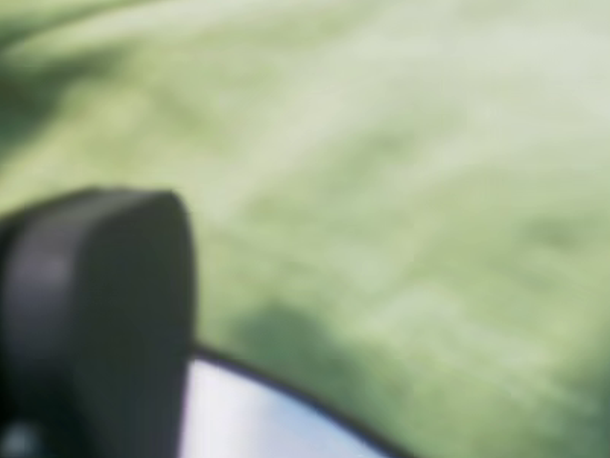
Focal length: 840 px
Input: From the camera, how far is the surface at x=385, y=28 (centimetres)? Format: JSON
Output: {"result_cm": 13.5}
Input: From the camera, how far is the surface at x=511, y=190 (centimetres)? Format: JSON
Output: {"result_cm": 11.5}
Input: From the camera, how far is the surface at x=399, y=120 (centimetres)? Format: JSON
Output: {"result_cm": 12.7}
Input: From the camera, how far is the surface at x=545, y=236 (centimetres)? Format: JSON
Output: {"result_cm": 11.1}
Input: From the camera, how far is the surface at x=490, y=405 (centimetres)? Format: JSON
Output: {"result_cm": 10.9}
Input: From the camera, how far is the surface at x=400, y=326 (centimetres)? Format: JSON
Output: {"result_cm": 11.9}
